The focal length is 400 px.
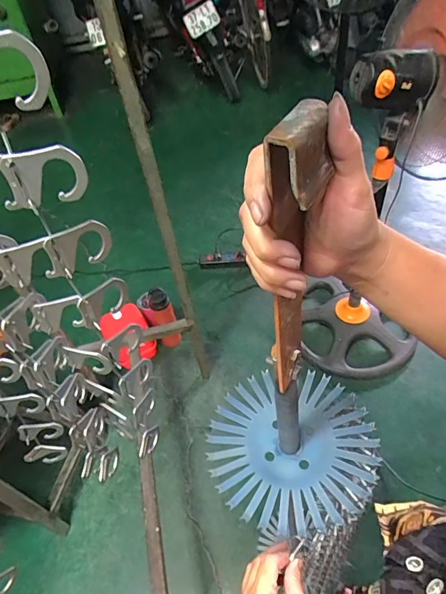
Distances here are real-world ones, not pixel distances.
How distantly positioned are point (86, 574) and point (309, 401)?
1.019m

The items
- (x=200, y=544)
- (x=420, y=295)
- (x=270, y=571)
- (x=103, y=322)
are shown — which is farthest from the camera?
(x=103, y=322)

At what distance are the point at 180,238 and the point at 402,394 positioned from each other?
1.279 m

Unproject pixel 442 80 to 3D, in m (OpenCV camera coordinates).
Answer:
(0.530, -0.523, 0.968)

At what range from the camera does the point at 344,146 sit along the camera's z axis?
0.691ft

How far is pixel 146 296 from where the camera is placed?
1535mm

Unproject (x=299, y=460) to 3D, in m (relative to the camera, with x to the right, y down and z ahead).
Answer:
(0.096, 0.206, 0.503)

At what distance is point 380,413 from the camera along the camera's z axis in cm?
139.4

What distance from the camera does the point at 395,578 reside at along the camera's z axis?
13.57 inches

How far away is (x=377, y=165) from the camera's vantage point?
107.2 cm

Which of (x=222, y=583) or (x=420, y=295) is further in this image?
(x=222, y=583)

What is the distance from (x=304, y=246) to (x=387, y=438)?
1.272 metres

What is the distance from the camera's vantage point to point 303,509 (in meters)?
0.463

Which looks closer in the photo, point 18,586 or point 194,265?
point 18,586

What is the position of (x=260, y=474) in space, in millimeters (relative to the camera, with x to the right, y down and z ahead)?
(47, 220, 494)

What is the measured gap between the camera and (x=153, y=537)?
2.834 ft

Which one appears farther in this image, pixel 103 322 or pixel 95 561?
pixel 103 322

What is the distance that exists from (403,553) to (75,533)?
1171mm

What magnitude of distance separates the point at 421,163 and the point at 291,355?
1.052 m

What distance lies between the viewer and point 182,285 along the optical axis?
110.6 centimetres

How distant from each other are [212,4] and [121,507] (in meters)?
2.621

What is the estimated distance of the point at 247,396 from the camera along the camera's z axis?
56.2cm

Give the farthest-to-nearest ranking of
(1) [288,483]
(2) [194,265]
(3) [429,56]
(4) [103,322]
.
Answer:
(2) [194,265], (4) [103,322], (3) [429,56], (1) [288,483]
